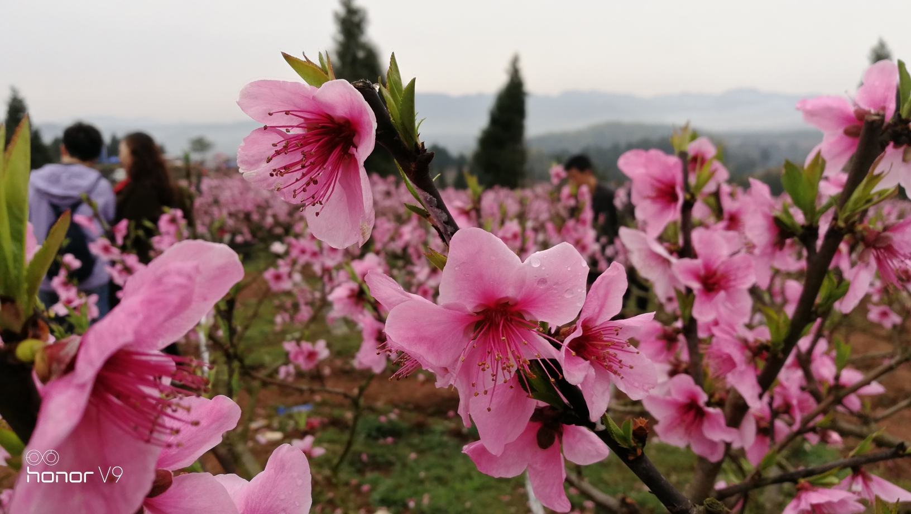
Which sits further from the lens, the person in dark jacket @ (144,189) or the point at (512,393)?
person in dark jacket @ (144,189)
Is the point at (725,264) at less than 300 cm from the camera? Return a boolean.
true
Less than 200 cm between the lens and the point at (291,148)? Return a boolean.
true
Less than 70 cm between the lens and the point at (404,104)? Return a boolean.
false
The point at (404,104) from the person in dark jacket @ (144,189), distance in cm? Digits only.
354.4
